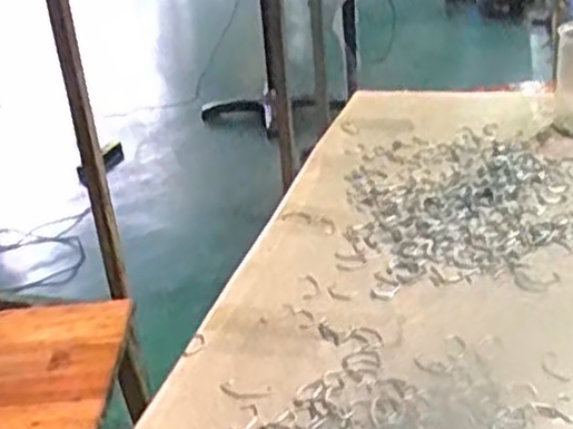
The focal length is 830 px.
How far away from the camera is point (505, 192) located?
3.223 feet

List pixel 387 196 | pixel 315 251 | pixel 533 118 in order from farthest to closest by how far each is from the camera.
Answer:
pixel 533 118 → pixel 387 196 → pixel 315 251

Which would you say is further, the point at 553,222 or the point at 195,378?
the point at 553,222

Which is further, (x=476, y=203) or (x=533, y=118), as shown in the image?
(x=533, y=118)

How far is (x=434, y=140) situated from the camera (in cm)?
116.0

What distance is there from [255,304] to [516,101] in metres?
0.63

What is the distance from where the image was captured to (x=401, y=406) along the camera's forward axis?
0.66 meters

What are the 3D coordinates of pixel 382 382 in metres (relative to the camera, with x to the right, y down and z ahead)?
(0.080, 0.141, 0.690)

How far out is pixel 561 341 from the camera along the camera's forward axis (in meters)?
0.72

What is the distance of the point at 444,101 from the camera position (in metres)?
1.27

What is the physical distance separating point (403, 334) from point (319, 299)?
10.6cm

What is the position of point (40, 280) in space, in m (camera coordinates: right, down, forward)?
(-0.768, 0.205, 2.581)

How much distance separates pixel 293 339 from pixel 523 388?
0.691 ft

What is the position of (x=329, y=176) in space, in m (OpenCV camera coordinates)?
(0.057, -0.049, 1.079)

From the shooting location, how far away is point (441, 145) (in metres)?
1.14

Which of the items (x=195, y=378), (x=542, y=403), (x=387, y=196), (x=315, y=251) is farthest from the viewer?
(x=387, y=196)

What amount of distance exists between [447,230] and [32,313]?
1.993ft

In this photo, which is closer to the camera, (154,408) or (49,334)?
(154,408)

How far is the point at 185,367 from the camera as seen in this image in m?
0.74

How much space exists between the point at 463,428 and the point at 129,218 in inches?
93.52

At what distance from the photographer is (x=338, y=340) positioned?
0.75 meters

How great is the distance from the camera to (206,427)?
0.67 metres

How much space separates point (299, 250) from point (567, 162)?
390 mm
